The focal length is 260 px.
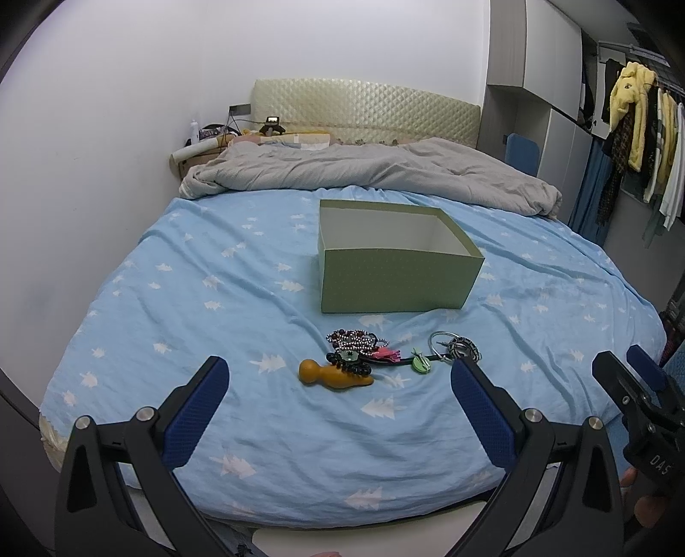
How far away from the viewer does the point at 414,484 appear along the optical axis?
0.651 ft

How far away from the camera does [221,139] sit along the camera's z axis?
136.0 centimetres

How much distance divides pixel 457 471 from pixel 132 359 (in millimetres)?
422

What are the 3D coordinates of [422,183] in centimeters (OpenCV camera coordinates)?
(28.6, -34.0, 82.7)

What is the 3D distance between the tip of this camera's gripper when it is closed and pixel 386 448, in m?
0.168

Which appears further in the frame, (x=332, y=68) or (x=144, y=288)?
(x=332, y=68)

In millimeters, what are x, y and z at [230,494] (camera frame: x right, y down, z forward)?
(-102, 199, 172)

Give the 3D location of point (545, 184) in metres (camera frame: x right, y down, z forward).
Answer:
(0.995, -0.475, 0.916)

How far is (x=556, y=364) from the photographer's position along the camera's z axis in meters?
0.293

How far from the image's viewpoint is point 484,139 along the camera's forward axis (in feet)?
5.564

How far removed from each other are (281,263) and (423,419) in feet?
1.151

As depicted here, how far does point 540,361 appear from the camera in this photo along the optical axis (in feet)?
0.997

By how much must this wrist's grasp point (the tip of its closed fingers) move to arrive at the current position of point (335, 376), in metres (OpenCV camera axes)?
(-0.003, 0.069, 0.147)

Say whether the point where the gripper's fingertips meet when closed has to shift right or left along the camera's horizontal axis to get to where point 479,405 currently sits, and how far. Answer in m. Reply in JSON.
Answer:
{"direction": "right", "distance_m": 0.053}

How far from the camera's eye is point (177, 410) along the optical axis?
67 mm

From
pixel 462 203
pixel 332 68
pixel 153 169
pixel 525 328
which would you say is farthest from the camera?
pixel 332 68

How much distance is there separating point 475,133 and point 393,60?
86.2 cm

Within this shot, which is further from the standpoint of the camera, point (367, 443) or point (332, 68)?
point (332, 68)

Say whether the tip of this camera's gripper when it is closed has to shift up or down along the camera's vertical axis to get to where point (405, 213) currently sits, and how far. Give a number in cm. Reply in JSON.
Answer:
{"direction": "up", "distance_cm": 16.6}

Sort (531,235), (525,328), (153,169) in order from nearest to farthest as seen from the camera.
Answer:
(525,328) < (531,235) < (153,169)

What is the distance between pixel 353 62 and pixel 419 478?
2.120 m

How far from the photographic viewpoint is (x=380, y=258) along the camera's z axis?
1.097 ft

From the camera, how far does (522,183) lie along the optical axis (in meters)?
0.912

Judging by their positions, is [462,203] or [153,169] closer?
[462,203]

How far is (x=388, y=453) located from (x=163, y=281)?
1.478ft

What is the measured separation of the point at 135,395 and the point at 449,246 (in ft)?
1.775

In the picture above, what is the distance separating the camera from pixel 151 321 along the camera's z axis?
0.327m
